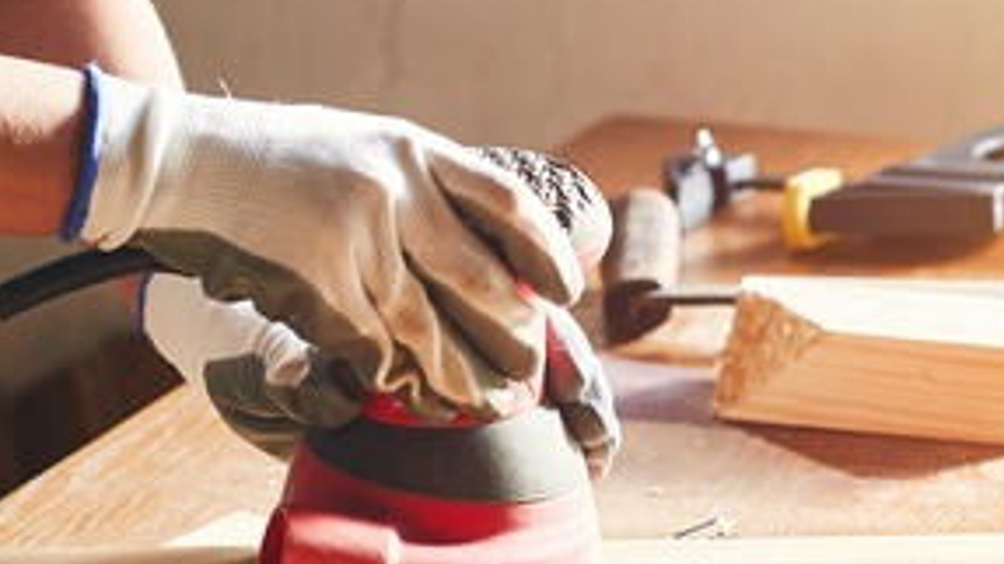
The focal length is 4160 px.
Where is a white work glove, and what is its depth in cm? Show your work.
Location: (337, 236)
Edge pixels: (96, 134), (543, 320)
Size in pixels = √((543 - 96)² + (320 - 134)²) = 484 px
True size ≈ 18.0 cm
Depth = focal length × true size / size in pixels = 4160 × 18.0 / 484 = 154.7 cm
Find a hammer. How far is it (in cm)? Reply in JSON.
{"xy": [659, 274], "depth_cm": 199.5}
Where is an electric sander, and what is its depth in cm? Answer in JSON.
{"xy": [446, 506], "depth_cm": 154.6}
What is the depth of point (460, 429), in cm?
155.1
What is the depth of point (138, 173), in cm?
152.4
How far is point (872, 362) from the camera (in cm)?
182.2
